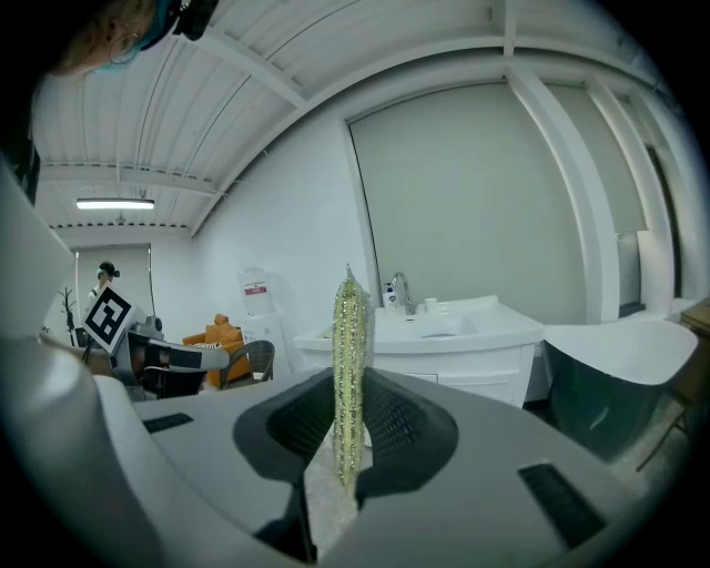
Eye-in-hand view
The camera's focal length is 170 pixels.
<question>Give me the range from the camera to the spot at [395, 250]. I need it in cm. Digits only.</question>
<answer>116.7</answer>
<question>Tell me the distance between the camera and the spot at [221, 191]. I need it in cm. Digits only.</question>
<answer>184.7</answer>
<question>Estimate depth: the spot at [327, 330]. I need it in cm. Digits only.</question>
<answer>88.5</answer>
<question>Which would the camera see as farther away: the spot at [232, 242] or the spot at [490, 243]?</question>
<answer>spot at [232, 242]</answer>
